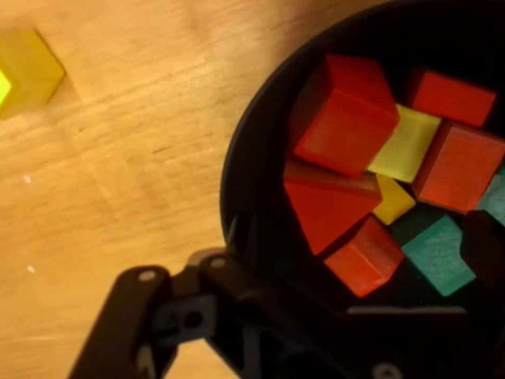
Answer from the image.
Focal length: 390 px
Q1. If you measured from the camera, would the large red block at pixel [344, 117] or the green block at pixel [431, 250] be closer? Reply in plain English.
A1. Of the large red block at pixel [344, 117] and the green block at pixel [431, 250], the camera is closer to the large red block.

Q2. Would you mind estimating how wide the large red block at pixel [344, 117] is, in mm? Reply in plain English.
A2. In reality, the large red block at pixel [344, 117] is 44mm wide.

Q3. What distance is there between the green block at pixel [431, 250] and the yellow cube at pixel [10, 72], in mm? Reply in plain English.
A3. The direct distance between the green block at pixel [431, 250] and the yellow cube at pixel [10, 72] works out to 219mm.

